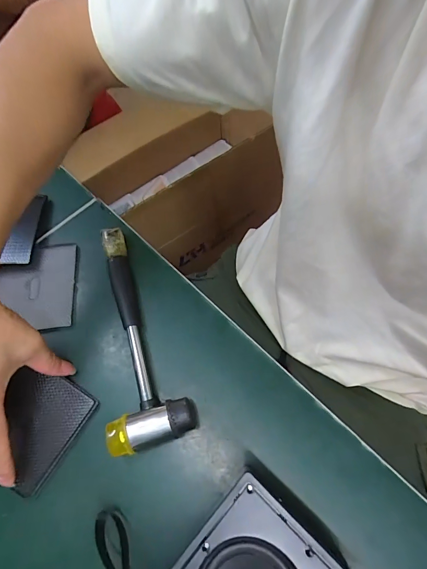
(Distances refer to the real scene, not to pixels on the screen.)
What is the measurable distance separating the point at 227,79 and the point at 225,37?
3.7 centimetres

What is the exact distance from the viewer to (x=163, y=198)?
632 millimetres

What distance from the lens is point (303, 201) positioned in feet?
0.99

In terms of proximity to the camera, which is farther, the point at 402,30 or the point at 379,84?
the point at 379,84

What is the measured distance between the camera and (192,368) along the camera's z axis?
0.34 meters

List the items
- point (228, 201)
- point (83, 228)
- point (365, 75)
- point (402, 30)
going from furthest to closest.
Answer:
point (228, 201)
point (83, 228)
point (365, 75)
point (402, 30)

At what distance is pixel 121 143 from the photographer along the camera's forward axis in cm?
89.7

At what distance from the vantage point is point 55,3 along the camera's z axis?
0.25m

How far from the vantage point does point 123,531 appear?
276 mm

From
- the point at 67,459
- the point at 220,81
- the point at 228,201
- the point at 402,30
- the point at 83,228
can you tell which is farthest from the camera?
the point at 228,201

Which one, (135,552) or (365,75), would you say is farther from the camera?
(135,552)

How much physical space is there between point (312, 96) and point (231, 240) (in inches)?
27.09

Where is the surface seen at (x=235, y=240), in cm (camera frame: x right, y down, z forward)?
(6.2, -12.5, 92.6)

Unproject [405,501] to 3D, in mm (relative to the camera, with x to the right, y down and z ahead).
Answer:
(172, 195, 289)

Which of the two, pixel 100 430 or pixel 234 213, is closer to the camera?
pixel 100 430

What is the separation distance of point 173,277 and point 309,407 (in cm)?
20.5

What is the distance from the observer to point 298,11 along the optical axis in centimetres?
20.3

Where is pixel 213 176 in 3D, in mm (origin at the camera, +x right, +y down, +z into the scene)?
(-1, -231, 692)

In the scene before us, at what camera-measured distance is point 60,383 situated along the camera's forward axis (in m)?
0.33

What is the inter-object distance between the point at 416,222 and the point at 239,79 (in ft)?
0.62

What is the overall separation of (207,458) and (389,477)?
0.17 meters

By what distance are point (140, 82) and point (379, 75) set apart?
0.616ft

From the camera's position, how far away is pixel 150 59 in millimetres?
251
